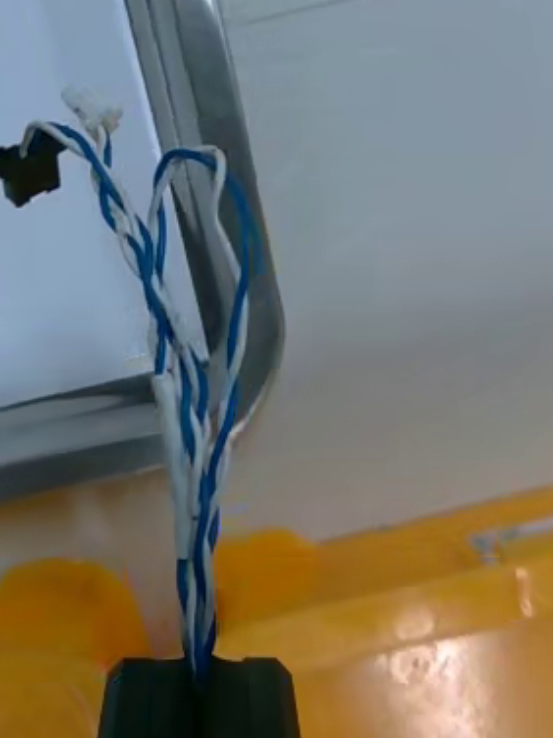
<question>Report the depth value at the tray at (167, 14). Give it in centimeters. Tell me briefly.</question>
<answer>The tray at (167, 14) has a depth from the camera of 19.6 cm.</answer>
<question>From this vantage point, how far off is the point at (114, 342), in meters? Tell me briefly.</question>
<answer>From the viewpoint of this photo, the point at (114, 342) is 0.234 m away.</answer>
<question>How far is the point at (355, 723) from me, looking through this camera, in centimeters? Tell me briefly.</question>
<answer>The estimated depth of the point at (355, 723) from the camera is 27.7 cm.</answer>
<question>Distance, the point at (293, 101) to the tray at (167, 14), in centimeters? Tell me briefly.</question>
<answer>The estimated distance from the tray at (167, 14) to the point at (293, 101) is 4.9 cm.</answer>
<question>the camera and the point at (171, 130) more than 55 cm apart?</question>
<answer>No.</answer>
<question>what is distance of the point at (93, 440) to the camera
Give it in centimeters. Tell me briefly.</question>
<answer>The point at (93, 440) has a depth from the camera of 21.5 cm.</answer>
